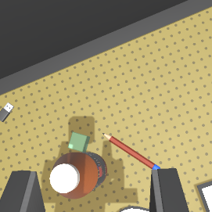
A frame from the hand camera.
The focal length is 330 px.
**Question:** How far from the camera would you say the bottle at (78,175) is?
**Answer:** 35.6 cm.

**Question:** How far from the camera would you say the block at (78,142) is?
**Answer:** 49.2 cm.

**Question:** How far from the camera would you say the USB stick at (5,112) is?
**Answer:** 53.6 cm.

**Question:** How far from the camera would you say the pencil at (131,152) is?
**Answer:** 50.2 cm.

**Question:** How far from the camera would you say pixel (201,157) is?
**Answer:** 49.7 cm.

